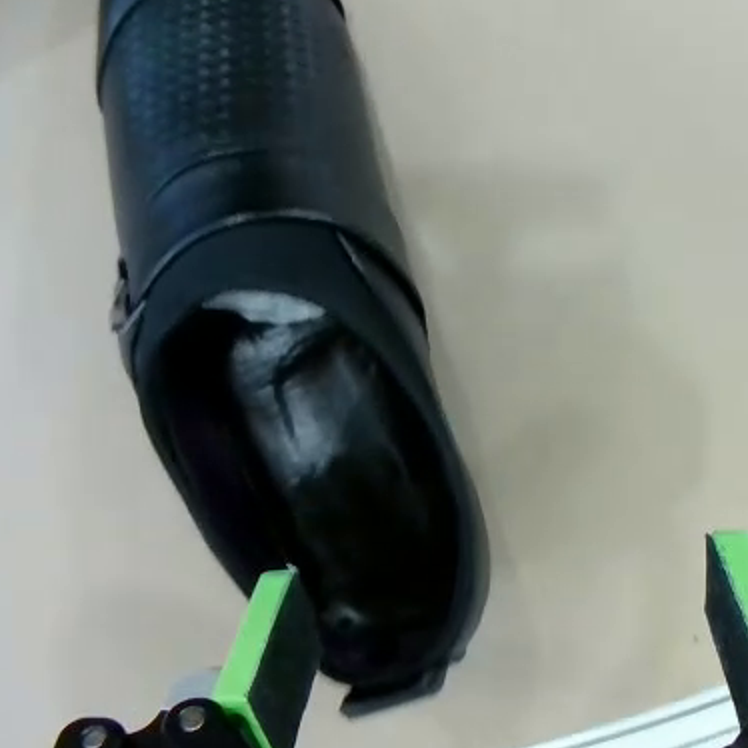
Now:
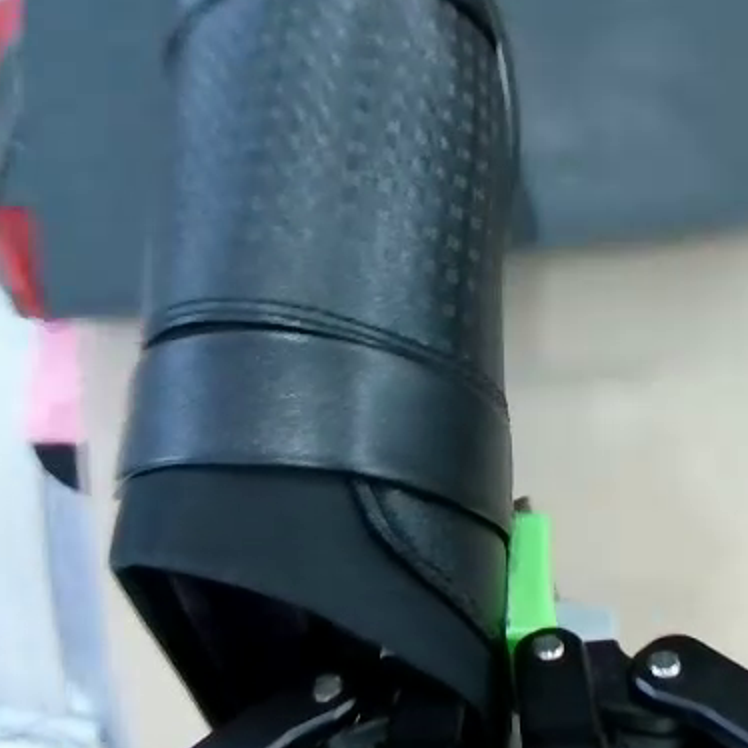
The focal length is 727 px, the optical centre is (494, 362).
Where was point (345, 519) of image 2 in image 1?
on the gripper
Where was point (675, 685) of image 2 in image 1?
on the gripper
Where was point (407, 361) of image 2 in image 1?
moved
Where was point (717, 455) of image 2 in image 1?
[17, 180]
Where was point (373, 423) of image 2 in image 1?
moved
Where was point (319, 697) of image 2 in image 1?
on the gripper
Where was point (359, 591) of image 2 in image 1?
on the gripper
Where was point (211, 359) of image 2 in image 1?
moved
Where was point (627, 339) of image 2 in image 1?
out of view
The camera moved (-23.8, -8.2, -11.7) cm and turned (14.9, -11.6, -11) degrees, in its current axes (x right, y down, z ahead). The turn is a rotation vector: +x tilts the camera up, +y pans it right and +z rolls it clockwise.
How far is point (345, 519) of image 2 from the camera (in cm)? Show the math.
Same point in image 1: it moves with the camera, so can't triangulate
Depth: about 10.3 cm
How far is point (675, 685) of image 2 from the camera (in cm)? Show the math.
Same point in image 1: it moves with the camera, so can't triangulate
Depth: about 9.6 cm
